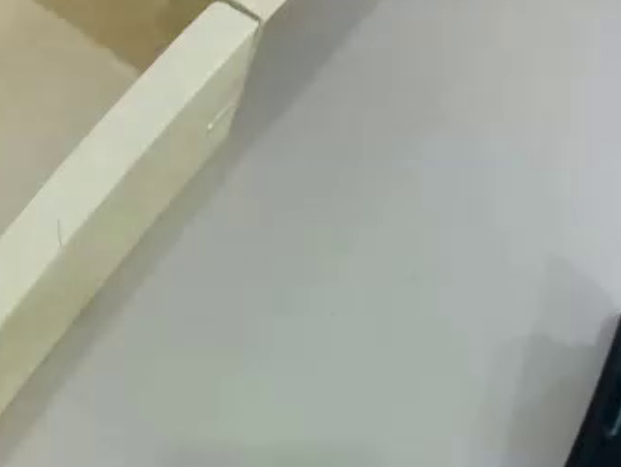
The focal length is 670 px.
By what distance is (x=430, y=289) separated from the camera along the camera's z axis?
0.951 ft

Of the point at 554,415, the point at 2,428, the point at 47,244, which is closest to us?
the point at 47,244

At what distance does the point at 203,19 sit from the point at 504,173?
0.174 metres

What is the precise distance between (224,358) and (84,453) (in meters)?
0.066

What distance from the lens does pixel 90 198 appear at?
180mm

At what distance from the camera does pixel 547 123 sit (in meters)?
0.333

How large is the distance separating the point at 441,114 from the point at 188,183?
4.95 inches

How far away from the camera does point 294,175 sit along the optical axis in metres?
0.289

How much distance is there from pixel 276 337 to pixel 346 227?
57 millimetres

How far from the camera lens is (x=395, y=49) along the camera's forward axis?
1.057 ft

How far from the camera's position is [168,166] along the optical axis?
0.231 meters

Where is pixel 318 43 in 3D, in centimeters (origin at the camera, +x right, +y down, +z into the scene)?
(0.5, -9.0, 31.2)

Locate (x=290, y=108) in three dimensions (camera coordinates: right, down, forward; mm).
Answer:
(-8, -56, 298)

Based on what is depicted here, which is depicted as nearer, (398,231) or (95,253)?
(95,253)

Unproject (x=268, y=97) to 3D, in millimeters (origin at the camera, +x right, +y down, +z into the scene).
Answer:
(-18, -61, 297)

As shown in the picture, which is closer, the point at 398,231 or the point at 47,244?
the point at 47,244

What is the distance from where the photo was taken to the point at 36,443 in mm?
232

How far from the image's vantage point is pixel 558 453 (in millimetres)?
284

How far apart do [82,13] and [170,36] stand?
0.051 m

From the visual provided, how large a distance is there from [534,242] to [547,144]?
55 mm

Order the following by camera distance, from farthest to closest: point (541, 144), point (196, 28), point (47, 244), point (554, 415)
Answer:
point (541, 144), point (554, 415), point (196, 28), point (47, 244)

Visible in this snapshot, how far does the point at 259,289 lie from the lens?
0.889 feet

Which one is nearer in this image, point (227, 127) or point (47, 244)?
point (47, 244)
